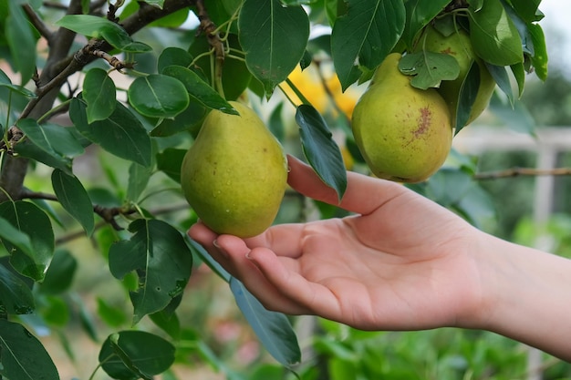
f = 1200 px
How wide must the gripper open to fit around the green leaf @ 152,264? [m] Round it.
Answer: 0.05
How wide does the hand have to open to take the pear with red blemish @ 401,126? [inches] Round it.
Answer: 2
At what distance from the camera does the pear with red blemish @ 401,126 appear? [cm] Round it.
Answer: 69
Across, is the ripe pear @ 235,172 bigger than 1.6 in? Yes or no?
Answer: Yes
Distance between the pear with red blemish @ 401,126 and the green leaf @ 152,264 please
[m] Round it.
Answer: 0.18
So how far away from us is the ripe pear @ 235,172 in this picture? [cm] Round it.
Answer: 70
